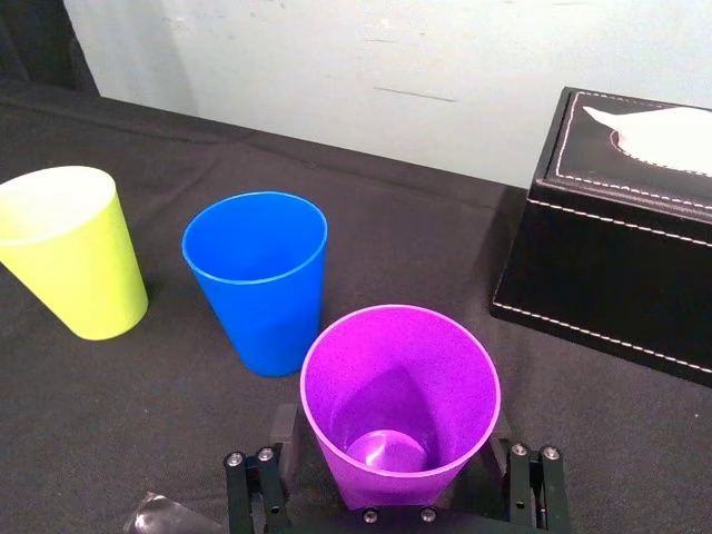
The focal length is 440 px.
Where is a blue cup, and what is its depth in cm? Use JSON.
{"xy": [256, 245], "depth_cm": 23.1}
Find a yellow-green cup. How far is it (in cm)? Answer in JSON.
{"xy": [65, 239], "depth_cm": 19.4}
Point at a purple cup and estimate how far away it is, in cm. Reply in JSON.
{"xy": [402, 384], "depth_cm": 18.1}
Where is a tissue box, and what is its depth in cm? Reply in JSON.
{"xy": [606, 273], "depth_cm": 21.4}
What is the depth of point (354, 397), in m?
0.182
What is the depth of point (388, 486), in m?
0.138
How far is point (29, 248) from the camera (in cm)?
18.9
